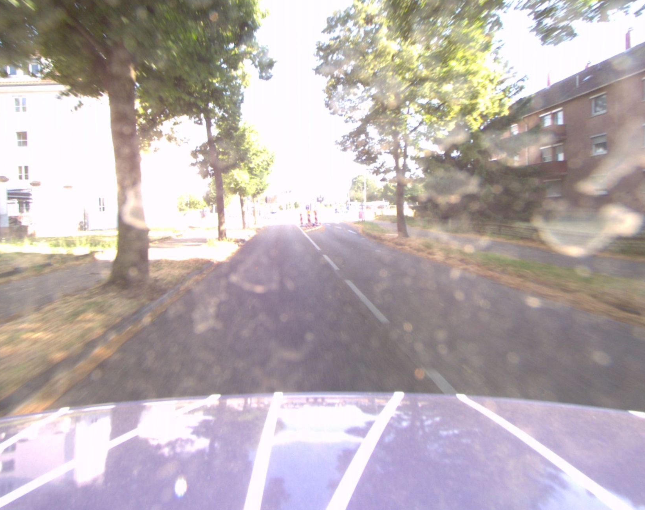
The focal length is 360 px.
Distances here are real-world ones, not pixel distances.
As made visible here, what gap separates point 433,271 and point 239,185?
60.8 feet

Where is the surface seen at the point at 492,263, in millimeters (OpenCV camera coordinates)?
(4266, 154, 9841)

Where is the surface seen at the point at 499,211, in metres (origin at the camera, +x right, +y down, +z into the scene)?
(14.23, -3.73, 31.18)

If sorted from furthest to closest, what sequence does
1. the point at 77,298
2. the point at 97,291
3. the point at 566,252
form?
the point at 566,252, the point at 97,291, the point at 77,298

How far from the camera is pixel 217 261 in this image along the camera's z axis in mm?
11589

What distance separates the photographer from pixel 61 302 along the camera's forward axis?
6187 millimetres

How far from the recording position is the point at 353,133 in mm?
16772

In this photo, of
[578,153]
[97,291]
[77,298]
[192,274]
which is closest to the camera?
[77,298]

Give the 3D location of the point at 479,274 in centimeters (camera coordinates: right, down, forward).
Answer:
(371, 41, 926)

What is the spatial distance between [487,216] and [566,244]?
1571 cm

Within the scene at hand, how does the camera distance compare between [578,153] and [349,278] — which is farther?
[578,153]

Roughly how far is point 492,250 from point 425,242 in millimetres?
3014

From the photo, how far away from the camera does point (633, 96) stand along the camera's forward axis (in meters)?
23.7

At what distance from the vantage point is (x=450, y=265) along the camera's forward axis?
1085 cm

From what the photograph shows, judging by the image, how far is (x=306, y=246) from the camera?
16.4 m

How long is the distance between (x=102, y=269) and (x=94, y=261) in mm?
1187

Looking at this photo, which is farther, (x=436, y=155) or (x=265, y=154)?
(x=436, y=155)

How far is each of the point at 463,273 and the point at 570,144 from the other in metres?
26.0

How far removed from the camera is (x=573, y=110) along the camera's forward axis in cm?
2814

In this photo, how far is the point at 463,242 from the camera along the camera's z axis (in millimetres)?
16620

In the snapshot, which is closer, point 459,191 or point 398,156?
point 398,156

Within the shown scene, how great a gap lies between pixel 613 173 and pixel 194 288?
1140 inches

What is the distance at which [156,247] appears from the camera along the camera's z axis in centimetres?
1576
